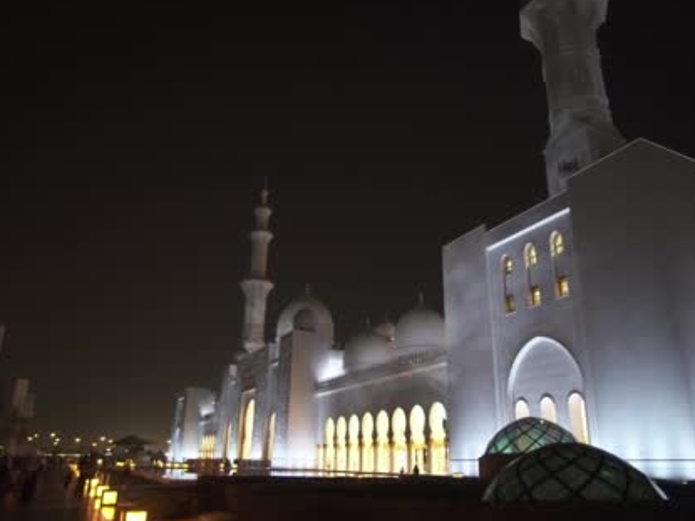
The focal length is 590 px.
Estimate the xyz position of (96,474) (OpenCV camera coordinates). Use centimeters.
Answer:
(-853, 730, 2037)

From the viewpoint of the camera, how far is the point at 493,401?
60.3 feet

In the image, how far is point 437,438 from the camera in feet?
73.3

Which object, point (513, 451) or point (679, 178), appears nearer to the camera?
point (513, 451)

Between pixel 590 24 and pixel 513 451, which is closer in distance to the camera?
pixel 513 451

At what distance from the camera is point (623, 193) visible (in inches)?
611

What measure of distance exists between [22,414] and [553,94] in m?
50.6

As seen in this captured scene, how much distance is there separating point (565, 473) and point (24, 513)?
8.56 metres

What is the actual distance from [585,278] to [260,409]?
21265 mm

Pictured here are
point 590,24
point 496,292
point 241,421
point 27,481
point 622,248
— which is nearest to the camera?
point 27,481

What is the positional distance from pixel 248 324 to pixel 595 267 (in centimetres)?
2589

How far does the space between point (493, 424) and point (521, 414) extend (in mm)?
972

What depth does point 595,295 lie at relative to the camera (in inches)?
614

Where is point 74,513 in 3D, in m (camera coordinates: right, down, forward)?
(-4.48, 4.16, 9.85)

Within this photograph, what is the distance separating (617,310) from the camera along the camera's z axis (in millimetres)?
14888

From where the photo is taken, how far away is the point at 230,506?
12.3 metres

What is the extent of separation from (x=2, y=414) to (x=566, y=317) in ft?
131

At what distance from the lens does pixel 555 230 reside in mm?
18104

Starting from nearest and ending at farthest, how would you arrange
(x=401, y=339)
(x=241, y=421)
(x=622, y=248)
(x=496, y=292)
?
(x=622, y=248), (x=496, y=292), (x=401, y=339), (x=241, y=421)

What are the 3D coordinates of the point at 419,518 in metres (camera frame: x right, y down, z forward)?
(0.73, 2.62, 6.02)

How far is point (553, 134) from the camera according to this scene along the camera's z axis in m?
21.8

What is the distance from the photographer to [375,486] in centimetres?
1151

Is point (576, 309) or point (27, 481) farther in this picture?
point (576, 309)
